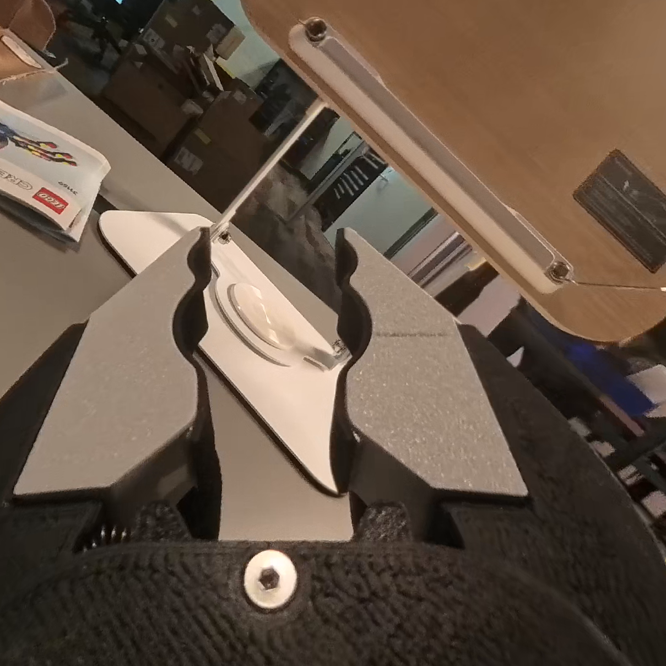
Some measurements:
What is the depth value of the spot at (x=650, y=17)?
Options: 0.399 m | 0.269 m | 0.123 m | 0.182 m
0.269 m
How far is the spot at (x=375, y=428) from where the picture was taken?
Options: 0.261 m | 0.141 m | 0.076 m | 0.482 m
0.076 m
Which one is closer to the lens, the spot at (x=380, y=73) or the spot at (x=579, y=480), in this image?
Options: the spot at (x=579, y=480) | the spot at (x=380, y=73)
the spot at (x=579, y=480)
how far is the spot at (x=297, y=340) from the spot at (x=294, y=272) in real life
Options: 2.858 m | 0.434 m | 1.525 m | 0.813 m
2.858 m
